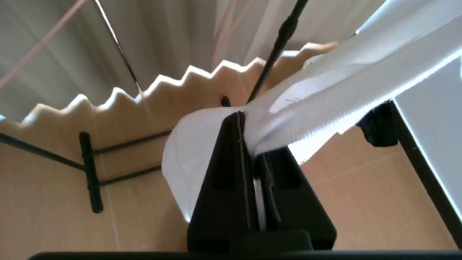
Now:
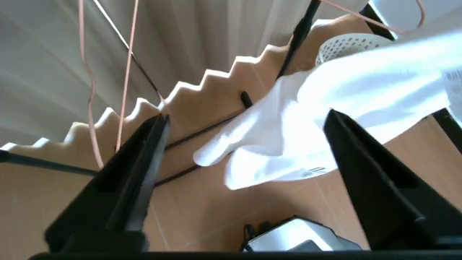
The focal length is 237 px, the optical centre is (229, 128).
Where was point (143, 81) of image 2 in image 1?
[123, 70]
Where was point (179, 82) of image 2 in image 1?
[160, 76]
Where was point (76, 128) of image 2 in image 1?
[40, 110]
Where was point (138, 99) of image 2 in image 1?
[115, 88]
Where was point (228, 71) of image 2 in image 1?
[211, 72]
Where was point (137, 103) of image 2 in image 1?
[113, 93]
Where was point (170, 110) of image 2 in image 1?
[146, 104]
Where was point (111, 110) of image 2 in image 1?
[84, 97]
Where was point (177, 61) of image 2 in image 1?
[161, 53]
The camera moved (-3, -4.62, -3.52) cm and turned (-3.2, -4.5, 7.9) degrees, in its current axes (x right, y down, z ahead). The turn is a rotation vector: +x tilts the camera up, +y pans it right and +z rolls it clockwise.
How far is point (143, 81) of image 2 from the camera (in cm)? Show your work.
Match in image 1: (123, 70)
Lens distortion: small
Without the rotation = (123, 70) rotated by (3.2, 4.5, -7.9) degrees = (136, 72)
Parallax in y = 72 - 81 = -9 px, too small to triangulate
Depth by eye: about 105.4 cm
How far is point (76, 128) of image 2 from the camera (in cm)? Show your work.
Match in image 1: (40, 110)
Lens distortion: small
Without the rotation = (40, 110) rotated by (3.2, 4.5, -7.9) degrees = (67, 122)
Parallax in x = 67 - 76 = -9 px, too small to triangulate
Depth by eye: about 129.9 cm
